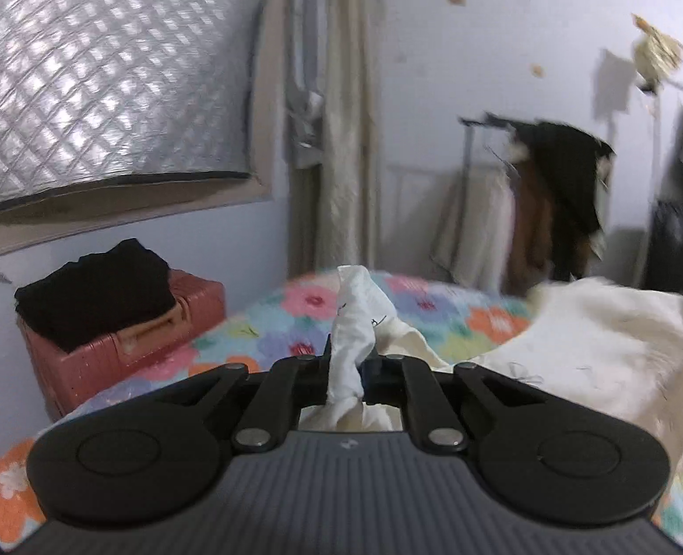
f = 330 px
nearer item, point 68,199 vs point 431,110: Point 68,199.
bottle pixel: Not in the image.
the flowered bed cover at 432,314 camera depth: 72.8 cm.
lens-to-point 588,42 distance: 89.7 cm.
